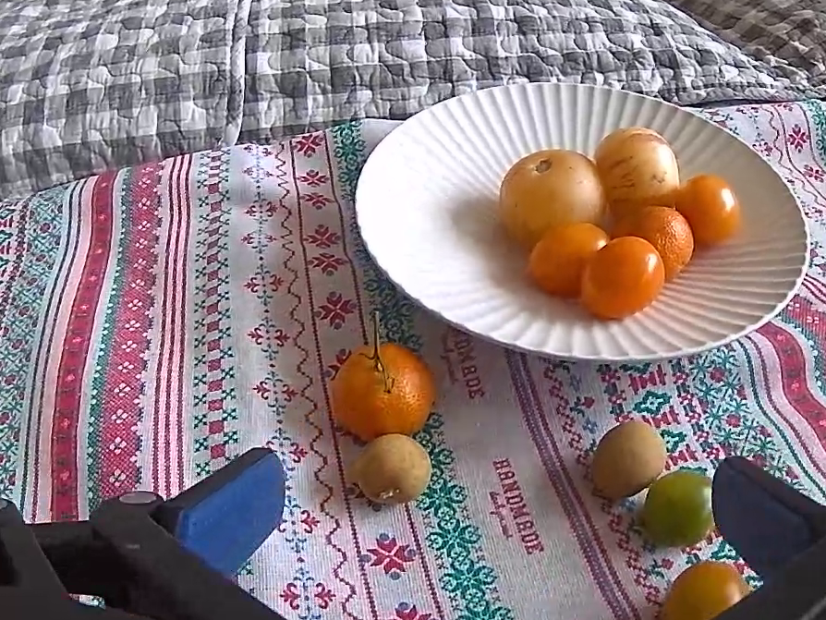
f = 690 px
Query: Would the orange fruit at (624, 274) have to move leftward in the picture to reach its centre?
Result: yes
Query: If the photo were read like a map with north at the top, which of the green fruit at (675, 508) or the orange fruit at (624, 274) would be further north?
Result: the orange fruit
